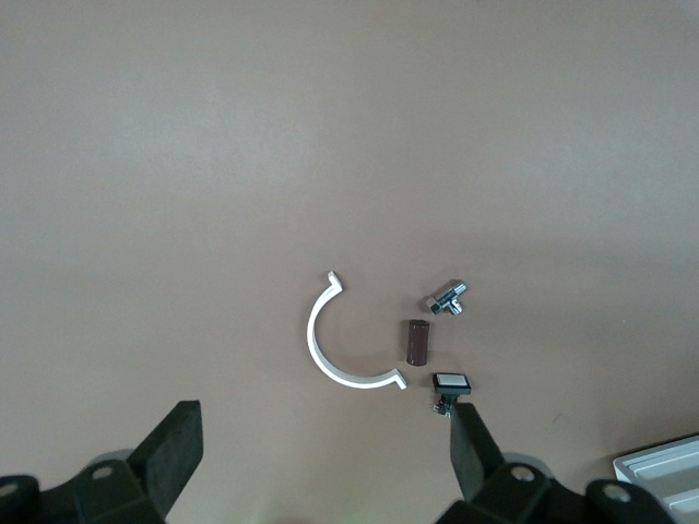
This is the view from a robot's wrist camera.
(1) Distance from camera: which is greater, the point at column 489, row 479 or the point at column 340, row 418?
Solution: the point at column 340, row 418
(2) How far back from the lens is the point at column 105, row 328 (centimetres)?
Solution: 62.4 cm
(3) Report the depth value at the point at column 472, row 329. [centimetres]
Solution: 61.9 cm
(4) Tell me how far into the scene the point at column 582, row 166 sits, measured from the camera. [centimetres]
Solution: 57.4 cm
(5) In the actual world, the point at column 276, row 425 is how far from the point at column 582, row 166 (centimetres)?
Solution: 58.1 cm
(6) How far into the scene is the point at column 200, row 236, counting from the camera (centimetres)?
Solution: 59.8 cm
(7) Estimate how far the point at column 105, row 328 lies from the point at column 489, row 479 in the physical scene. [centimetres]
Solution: 65.5 cm
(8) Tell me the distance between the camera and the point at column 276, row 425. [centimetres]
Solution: 65.1 cm
